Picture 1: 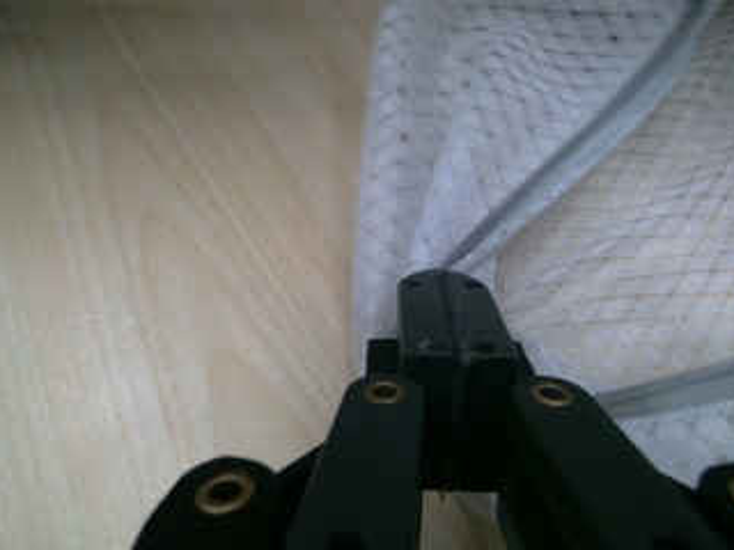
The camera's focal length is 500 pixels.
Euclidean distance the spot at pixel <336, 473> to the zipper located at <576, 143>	10.9 cm
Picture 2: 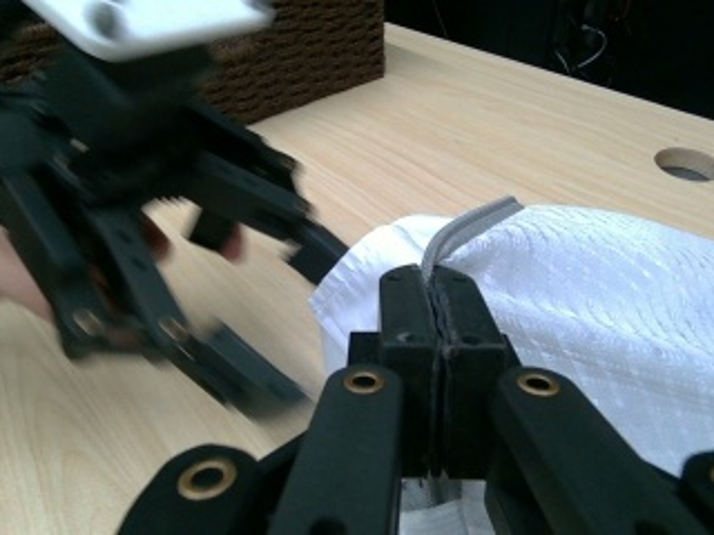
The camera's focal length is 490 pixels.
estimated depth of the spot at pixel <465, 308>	8.6 cm
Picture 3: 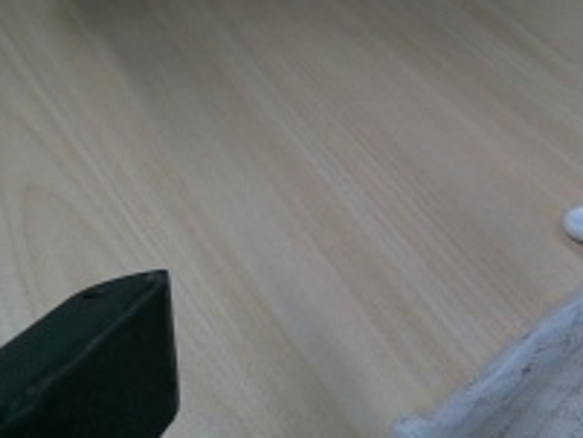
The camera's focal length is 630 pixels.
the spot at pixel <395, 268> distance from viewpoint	16.4 cm
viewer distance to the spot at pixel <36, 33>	24.6 cm
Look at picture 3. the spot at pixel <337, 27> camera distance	22.3 cm
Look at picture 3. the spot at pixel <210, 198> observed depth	18.8 cm
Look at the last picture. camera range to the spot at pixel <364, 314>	15.8 cm
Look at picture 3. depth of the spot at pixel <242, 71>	21.7 cm
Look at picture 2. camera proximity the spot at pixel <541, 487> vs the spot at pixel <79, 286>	the spot at pixel <541, 487>
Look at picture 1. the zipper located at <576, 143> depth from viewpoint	12.8 cm
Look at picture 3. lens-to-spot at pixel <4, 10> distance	25.7 cm
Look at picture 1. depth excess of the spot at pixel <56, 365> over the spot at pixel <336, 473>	5.8 cm
